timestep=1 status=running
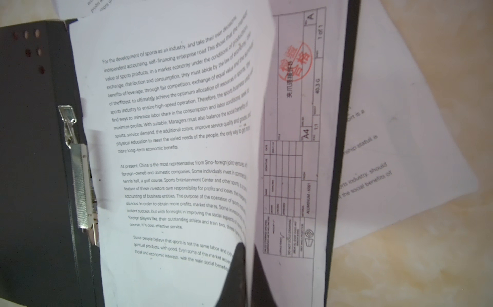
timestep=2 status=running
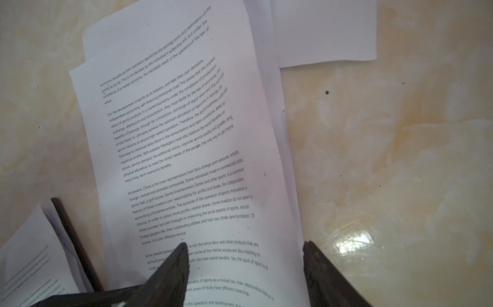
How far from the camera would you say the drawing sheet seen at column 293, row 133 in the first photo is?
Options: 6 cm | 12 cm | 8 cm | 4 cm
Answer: 12 cm
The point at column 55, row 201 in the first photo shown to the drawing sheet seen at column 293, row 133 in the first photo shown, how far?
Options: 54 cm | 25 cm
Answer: 25 cm
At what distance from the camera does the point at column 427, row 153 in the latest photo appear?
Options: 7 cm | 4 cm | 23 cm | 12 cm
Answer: 12 cm
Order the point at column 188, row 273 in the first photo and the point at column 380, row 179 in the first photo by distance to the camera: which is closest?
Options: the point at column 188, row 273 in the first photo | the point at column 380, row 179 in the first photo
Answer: the point at column 380, row 179 in the first photo
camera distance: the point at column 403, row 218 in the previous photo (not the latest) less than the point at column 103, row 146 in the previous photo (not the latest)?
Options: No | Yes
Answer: Yes
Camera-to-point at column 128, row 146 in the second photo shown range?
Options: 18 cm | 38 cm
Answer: 18 cm
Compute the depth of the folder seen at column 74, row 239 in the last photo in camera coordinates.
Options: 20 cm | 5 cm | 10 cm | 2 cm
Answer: 20 cm
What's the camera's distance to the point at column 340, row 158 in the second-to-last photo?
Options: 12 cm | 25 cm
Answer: 12 cm
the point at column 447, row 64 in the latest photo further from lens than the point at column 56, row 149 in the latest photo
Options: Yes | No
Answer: No
